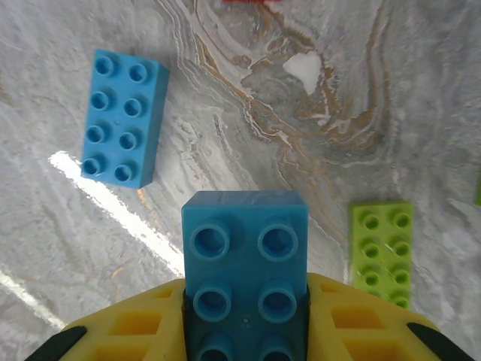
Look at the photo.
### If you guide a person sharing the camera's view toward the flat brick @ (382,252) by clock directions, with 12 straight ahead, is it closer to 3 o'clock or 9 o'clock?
3 o'clock

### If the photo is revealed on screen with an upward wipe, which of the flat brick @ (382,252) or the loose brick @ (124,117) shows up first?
the flat brick

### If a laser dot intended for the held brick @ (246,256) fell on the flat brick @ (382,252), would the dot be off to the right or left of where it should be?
right

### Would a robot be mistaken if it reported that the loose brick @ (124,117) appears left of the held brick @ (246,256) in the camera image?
no

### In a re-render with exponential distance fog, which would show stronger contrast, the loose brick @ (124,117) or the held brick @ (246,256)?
the held brick

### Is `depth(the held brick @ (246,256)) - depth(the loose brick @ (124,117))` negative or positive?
negative

